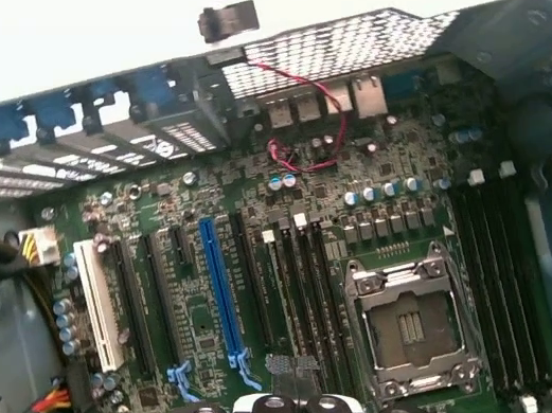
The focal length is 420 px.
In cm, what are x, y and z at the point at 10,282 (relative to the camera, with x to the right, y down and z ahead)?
(-16.6, 4.7, 25.6)

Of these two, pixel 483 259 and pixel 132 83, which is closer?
pixel 132 83

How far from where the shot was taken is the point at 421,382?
27.2 cm

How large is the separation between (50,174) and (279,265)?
148mm

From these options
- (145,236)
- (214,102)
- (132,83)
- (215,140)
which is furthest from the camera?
(145,236)

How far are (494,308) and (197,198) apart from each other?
210mm

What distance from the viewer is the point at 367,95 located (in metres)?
0.250

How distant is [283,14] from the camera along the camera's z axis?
0.130 metres

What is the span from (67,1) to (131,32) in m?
0.220

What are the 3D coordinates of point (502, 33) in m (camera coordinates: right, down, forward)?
(0.104, -0.079, 0.190)

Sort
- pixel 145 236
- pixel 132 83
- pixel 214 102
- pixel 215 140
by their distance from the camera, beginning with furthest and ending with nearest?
pixel 145 236
pixel 215 140
pixel 214 102
pixel 132 83

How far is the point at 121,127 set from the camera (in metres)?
0.181

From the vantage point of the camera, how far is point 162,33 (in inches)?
5.13

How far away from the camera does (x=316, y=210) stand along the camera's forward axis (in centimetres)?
27.9

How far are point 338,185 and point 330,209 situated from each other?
0.017 metres

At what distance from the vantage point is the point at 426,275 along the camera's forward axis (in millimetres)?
274

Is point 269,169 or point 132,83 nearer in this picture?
point 132,83

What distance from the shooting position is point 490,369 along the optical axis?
0.901 ft

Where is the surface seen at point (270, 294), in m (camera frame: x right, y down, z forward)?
(-0.004, 0.059, 0.279)

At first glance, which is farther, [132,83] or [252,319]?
[252,319]

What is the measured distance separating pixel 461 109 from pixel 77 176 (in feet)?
0.824

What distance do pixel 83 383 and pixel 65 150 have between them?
164 millimetres

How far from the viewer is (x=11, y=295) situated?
0.254 metres
